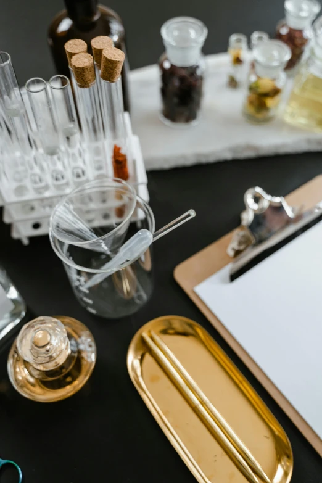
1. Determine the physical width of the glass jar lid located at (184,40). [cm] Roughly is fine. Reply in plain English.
The breadth of the glass jar lid located at (184,40) is about 5 centimeters.
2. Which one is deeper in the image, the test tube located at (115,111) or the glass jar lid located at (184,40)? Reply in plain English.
Of the glass jar lid located at (184,40) and the test tube located at (115,111), the more distant from the viewpoint is the glass jar lid.
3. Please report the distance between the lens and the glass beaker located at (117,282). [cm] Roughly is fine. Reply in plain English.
The depth of the glass beaker located at (117,282) is 65 centimeters.
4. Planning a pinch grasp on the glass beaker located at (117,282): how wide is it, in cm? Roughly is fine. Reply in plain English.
Edge to edge, the glass beaker located at (117,282) spans 11 centimeters.
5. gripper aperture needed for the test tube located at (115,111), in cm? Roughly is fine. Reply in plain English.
The true width of the test tube located at (115,111) is 2 centimeters.
